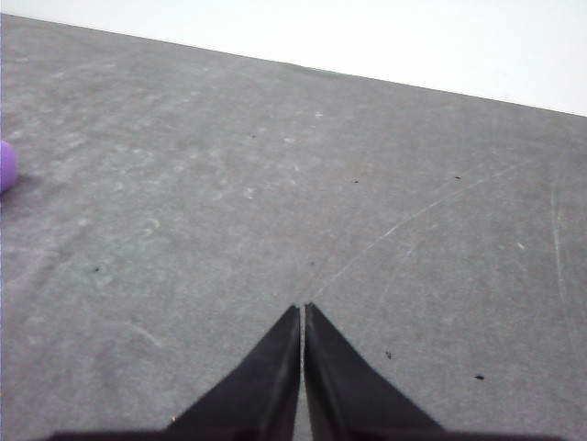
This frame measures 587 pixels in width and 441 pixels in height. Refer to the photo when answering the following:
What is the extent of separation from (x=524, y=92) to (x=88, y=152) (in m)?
0.623

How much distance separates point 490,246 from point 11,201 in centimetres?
38.6

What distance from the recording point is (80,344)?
0.760 feet

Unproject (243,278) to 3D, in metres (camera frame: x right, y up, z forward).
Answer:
(-0.040, -0.041, 0.286)

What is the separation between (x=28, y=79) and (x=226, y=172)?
0.329 meters

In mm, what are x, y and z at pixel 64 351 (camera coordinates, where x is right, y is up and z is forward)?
(-129, -72, 227)

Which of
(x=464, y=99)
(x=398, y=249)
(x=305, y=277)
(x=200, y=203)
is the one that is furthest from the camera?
(x=464, y=99)

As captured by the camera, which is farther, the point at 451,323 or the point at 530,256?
the point at 530,256

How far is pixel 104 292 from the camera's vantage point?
263 millimetres

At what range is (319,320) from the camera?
113 millimetres

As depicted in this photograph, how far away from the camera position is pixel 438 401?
0.745 feet

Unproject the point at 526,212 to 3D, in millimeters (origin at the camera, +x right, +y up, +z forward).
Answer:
(214, 6, 397)

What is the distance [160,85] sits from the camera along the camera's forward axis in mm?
556

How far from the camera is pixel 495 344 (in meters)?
0.263

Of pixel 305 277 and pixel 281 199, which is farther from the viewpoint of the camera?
pixel 281 199

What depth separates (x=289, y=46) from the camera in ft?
2.277

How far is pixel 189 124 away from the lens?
473 mm

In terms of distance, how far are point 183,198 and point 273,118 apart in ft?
0.670

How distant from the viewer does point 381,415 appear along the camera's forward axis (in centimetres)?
7.0

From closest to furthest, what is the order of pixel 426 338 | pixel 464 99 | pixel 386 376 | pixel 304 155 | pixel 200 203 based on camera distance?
pixel 386 376, pixel 426 338, pixel 200 203, pixel 304 155, pixel 464 99

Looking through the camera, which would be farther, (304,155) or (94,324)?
(304,155)

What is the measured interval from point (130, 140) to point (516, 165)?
1.394 feet

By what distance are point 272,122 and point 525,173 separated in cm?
29.4
